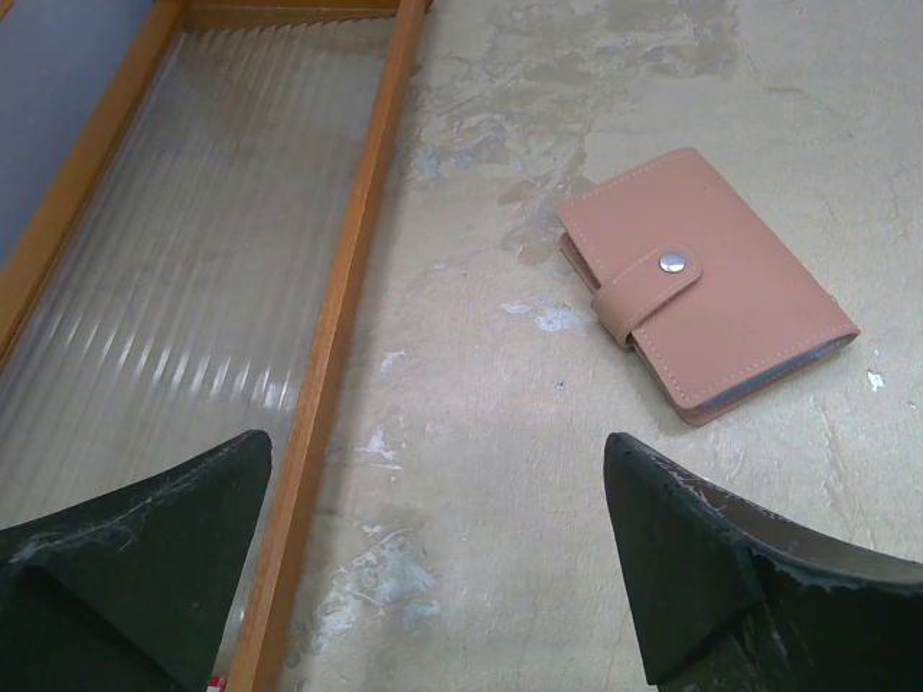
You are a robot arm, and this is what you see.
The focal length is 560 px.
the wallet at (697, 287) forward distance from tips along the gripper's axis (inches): 3.2
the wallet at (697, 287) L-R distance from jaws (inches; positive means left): -3.8
